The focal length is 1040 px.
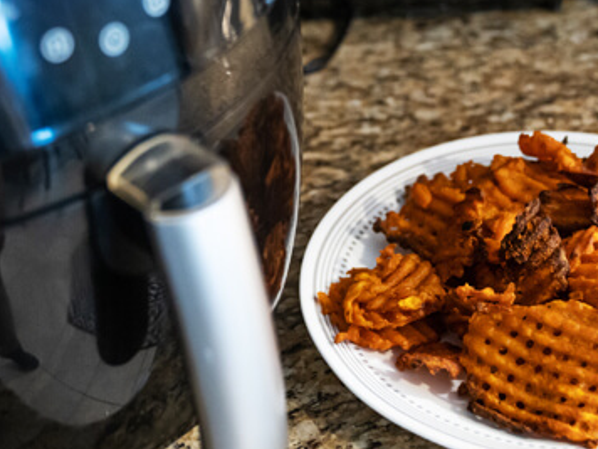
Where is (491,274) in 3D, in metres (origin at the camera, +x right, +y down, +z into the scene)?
(0.13, 0.03, 0.71)

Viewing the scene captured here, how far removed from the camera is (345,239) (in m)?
0.76

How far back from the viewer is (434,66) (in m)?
1.05

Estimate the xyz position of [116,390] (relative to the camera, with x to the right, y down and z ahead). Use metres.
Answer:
(-0.09, 0.08, 0.52)

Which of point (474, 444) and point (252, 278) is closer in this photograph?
point (252, 278)

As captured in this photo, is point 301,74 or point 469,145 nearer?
point 301,74

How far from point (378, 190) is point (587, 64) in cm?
35

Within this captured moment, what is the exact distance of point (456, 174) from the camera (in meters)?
0.79

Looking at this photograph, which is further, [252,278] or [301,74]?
[301,74]

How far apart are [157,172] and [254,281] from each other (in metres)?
0.06

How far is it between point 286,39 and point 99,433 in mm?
222

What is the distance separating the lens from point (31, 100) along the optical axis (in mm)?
407

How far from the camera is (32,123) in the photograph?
41 centimetres

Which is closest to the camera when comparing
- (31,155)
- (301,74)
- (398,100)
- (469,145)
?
(31,155)

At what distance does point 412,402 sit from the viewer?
63 centimetres

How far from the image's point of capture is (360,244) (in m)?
0.77

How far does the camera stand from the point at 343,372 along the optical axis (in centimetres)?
64

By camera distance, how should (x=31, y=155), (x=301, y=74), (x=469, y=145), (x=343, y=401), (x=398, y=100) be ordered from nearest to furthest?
(x=31, y=155), (x=301, y=74), (x=343, y=401), (x=469, y=145), (x=398, y=100)

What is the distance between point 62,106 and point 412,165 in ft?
1.51

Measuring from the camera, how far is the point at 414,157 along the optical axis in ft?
2.76

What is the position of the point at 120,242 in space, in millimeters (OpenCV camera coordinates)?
(-79, 8, 464)

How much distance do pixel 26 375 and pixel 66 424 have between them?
44 mm

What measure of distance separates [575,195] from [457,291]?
0.13 metres
